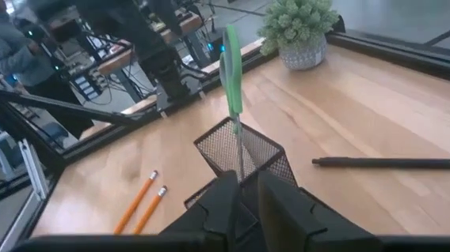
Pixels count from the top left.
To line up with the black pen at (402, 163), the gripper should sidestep right.
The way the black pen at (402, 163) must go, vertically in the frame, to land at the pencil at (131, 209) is down.
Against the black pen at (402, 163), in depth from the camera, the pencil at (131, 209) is farther.
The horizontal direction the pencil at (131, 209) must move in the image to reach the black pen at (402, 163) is right.
